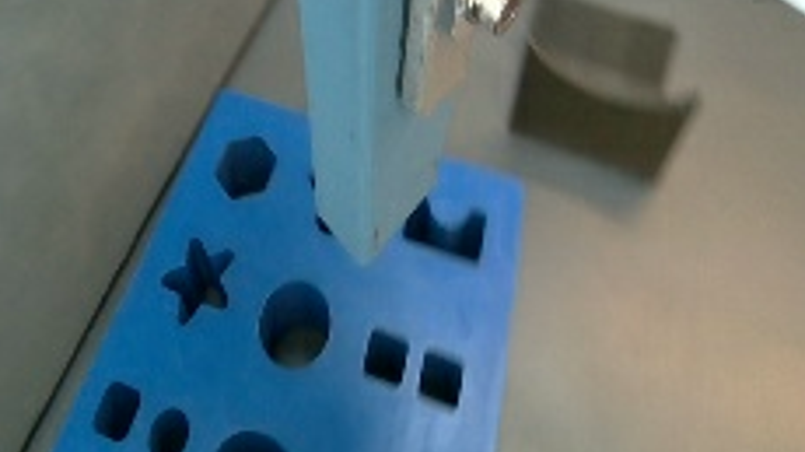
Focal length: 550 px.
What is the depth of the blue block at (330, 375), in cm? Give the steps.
Actual size ≈ 22.5 cm
Edge pixels: (121, 312), (496, 426)
Size in pixels = √((496 − 121)² + (426 − 312)²) = 392 px
Depth = focal length × actual size ÷ size in pixels = 550 × 22.5 ÷ 392 = 31.6 cm
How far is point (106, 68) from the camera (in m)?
0.413
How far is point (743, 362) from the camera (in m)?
0.361
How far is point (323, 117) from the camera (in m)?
0.160
